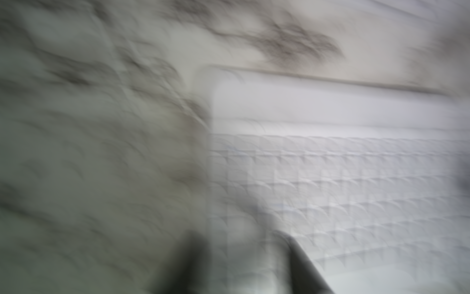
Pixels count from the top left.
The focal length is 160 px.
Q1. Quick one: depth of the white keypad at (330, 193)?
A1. About 105 millimeters from the camera.

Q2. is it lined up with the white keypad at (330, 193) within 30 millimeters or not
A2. No.

